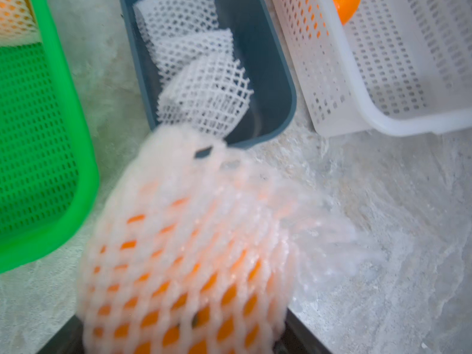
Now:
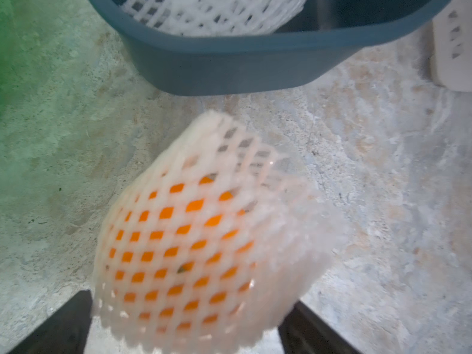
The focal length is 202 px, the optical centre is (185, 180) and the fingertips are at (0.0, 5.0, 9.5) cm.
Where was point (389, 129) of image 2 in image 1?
[300, 160]
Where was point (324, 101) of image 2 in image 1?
[264, 152]
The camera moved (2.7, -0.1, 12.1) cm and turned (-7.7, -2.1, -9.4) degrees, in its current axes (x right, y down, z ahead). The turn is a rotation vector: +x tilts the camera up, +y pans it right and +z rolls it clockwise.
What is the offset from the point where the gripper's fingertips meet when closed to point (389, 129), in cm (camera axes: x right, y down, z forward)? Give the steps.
In image 1: (300, 160)
Lens distortion: small
Without the rotation = (300, 160) rotated by (7.7, 2.1, 9.4) degrees = (316, 152)
Shift in x = 316 - 389 = -73 px
Pixels from centre = 316 - 185 = 131 px
Depth = (focal length * move right - pixels from centre * move ahead) / shift = (202 * 2.7 - 131 * 12.1) / (-73) = (545.4 - 1585.1) / (-73) = -1039.7 / (-73) = 14.2 cm
Right of the camera ≈ 14.5 cm
Down from the camera ≈ -3.3 cm
From the fingertips = (right, down, depth) - fingertips = (14.5, -3.3, 14.2) - (0.0, 5.0, 9.5) = (14.5, -8.3, 4.7) cm
Between the fingers? no
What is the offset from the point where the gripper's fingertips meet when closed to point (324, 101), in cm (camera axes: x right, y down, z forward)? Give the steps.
In image 1: (264, 152)
Lens distortion: small
Without the rotation = (264, 152) rotated by (7.7, 2.1, 9.4) degrees = (281, 138)
Shift in x = 281 - 324 = -43 px
Pixels from centre = 281 - 185 = 96 px
Depth = (focal length * move right - pixels from centre * move ahead) / shift = (202 * 2.7 - 96 * 12.1) / (-43) = (545.4 - 1161.6) / (-43) = -616.2 / (-43) = 14.3 cm
Right of the camera ≈ 10.0 cm
Down from the camera ≈ -5.2 cm
From the fingertips = (right, down, depth) - fingertips = (10.0, -5.2, 14.3) - (0.0, 5.0, 9.5) = (10.0, -10.2, 4.8) cm
Between the fingers? no
